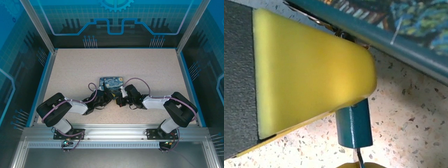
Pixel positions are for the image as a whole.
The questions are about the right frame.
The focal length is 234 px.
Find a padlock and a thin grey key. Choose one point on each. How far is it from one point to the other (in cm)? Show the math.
Padlock: pixel (354, 126), depth ≈ 8.6 cm
Thin grey key: pixel (359, 160), depth ≈ 8.7 cm
Offset across the image ≈ 1.3 cm
Depth offset = 8.7 - 8.6 = 0.1 cm
Total distance = sqrt(offset across the image^2 + depth offset^2) = sqrt(1.3^2 + 0.1^2) = 1.3 cm
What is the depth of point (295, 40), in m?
0.065
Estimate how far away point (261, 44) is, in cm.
6.0
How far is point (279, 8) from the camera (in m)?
0.204
